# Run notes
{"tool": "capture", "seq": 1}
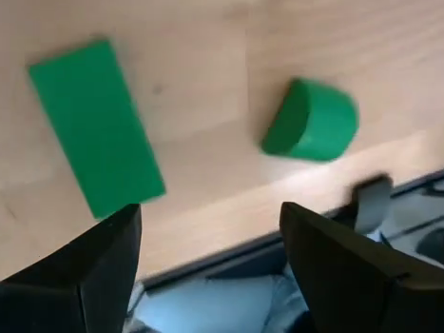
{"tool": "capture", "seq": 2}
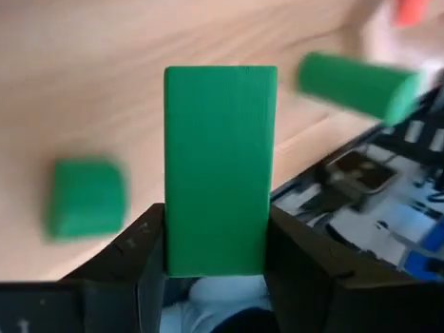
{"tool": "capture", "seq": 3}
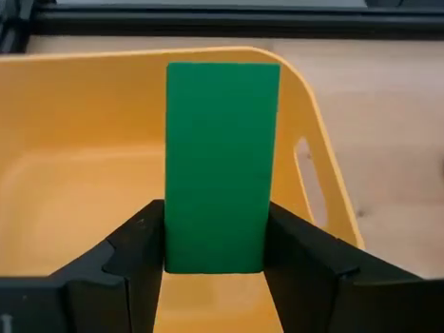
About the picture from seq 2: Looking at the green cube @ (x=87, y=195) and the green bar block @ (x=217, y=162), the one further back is the green cube.
